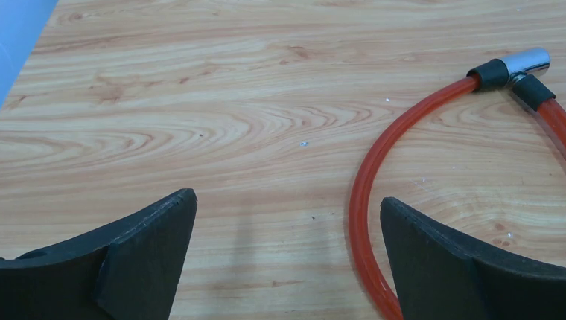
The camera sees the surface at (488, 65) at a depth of 10.0 in.
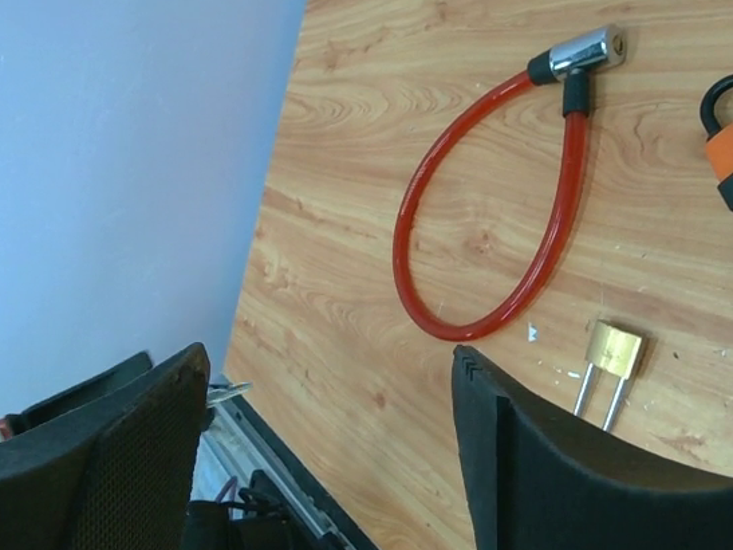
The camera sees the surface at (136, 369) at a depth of 14.2 in.
